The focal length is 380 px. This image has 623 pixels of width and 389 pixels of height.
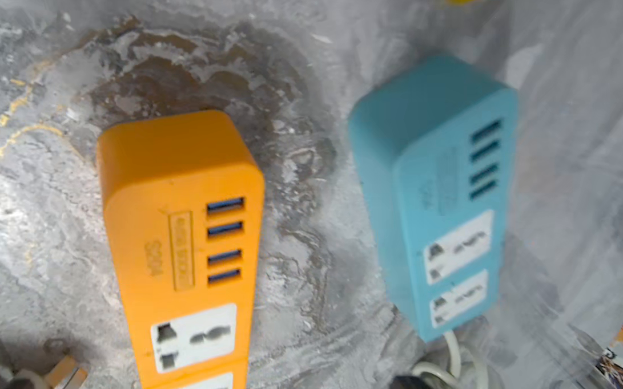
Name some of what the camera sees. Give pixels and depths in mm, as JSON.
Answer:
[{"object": "blue strip", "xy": [443, 196], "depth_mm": 167}, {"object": "orange power strip", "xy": [182, 267], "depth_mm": 120}]

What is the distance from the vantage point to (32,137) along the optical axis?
0.335ft

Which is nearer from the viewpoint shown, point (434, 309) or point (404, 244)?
point (404, 244)

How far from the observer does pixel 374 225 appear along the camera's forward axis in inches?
8.10

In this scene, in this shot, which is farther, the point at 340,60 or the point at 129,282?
the point at 340,60

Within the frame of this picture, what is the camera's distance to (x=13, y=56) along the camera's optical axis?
0.289 feet

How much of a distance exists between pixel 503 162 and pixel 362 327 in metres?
0.149

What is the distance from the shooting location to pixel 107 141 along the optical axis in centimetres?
10.5

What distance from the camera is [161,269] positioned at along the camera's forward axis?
0.379ft

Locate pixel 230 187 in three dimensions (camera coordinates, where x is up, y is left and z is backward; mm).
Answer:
(2, 24, -110)

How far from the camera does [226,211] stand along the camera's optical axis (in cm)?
11.7

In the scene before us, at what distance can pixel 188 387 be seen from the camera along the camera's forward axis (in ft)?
0.535

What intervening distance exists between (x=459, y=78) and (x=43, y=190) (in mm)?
152

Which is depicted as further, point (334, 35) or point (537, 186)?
point (537, 186)

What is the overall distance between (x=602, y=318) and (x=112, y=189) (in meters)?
0.569

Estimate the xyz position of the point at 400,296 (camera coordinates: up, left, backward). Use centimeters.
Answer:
(-5.3, -4.7, -23.5)

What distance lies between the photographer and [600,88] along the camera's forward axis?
23.0cm

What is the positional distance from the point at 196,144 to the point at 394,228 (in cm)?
10.0
